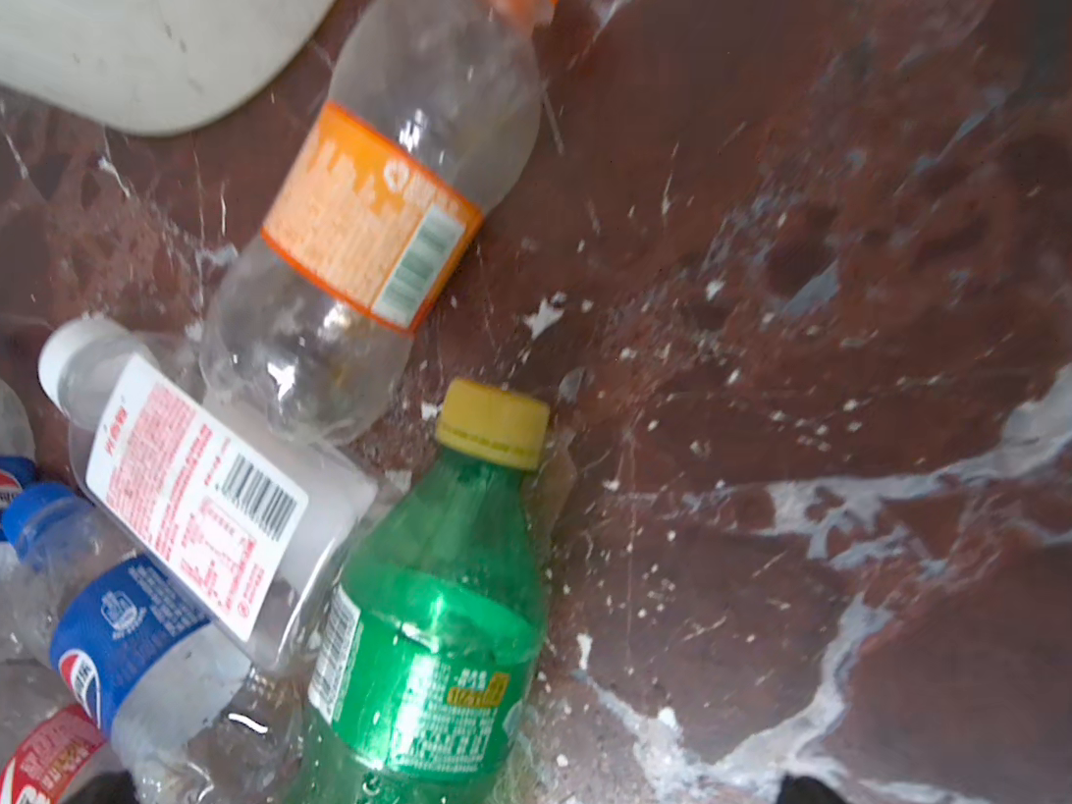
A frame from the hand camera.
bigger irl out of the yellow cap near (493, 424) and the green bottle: the green bottle
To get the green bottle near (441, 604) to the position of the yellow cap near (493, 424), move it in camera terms 1.4cm to the right, 4.4cm up and 0.4cm forward.
